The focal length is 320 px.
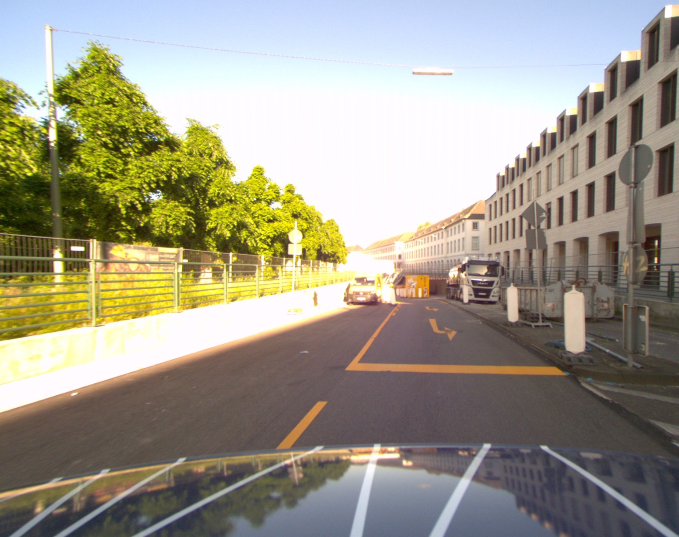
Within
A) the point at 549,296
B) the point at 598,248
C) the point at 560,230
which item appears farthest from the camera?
the point at 560,230

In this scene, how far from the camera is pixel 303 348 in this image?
8.25 meters

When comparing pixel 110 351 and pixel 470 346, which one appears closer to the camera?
pixel 110 351

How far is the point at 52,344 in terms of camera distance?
576 centimetres

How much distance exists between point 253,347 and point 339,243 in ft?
162

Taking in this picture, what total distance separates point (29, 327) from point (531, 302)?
14.2 metres

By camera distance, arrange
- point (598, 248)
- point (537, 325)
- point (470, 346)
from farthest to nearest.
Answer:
point (598, 248), point (537, 325), point (470, 346)

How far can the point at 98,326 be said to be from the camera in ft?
21.5

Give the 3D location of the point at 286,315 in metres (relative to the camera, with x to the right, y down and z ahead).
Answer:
(-2.14, 2.01, 14.18)

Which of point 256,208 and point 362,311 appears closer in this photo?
point 362,311

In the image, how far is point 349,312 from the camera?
58.8 ft

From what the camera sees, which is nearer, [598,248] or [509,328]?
[509,328]

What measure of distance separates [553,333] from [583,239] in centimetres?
2220

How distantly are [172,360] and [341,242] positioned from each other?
49349mm

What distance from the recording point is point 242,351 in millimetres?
8245

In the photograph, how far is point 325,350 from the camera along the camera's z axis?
7.97m

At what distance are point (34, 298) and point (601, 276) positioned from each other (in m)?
18.1

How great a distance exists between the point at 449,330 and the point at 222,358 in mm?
6843

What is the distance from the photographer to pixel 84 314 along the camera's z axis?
24.1 ft

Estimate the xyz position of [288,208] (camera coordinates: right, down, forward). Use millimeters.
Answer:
(-4946, -6064, 34477)

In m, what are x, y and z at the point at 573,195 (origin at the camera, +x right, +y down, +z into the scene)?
(19.86, -6.13, 25.45)

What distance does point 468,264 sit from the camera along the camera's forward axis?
2223 cm

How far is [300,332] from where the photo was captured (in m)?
11.0
